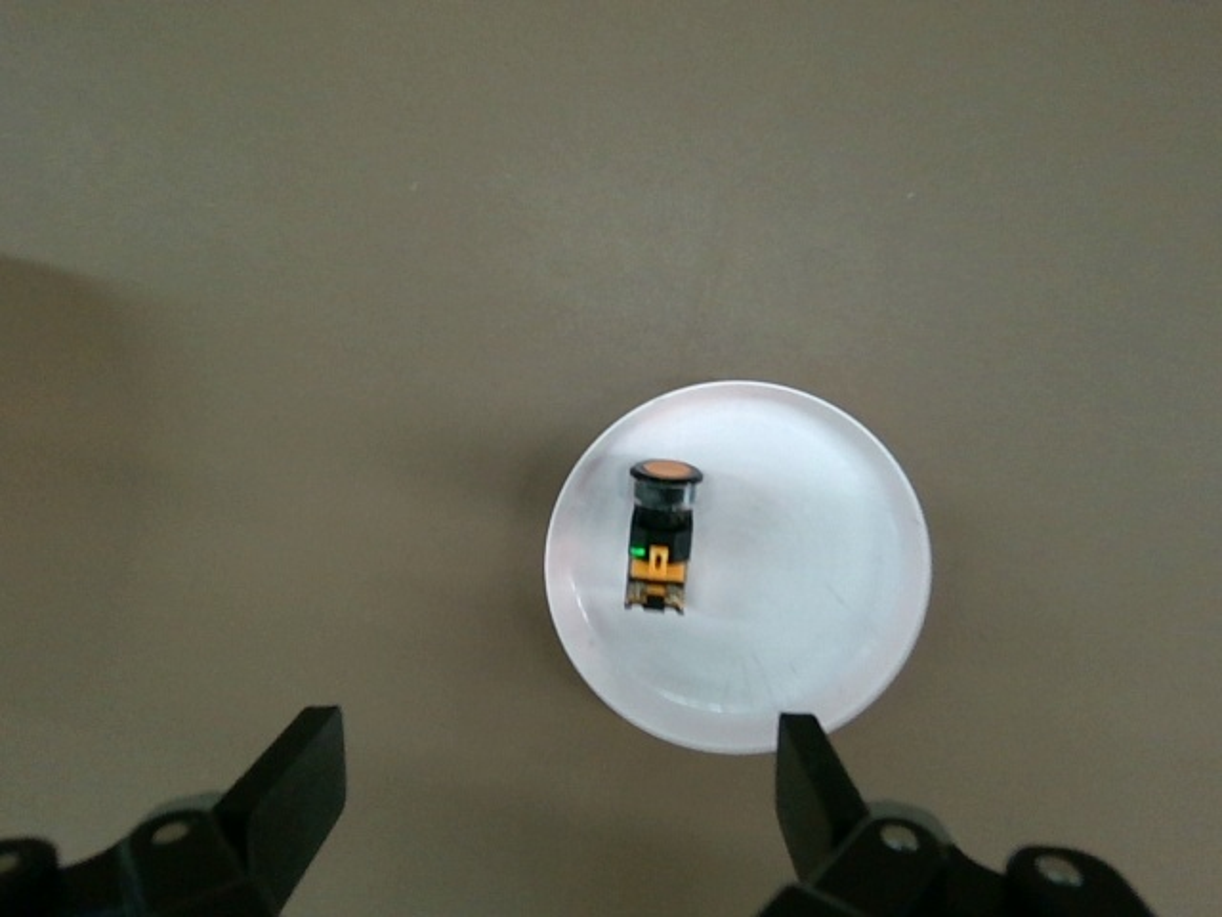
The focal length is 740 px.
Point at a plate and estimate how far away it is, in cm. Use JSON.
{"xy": [808, 568], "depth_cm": 36.3}
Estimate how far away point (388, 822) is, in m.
0.40
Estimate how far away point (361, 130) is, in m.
0.36
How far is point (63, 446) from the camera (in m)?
0.39
